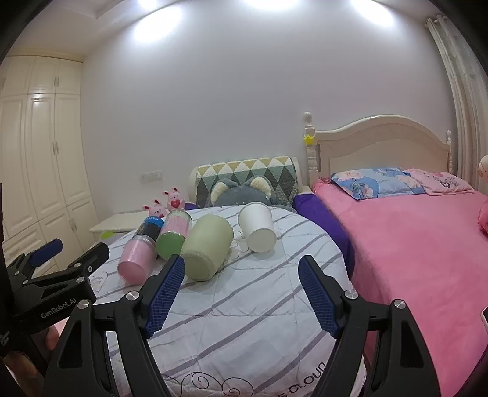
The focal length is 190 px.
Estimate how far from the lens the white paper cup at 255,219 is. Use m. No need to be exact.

0.34 metres.

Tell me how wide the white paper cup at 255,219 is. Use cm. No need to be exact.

6 centimetres.

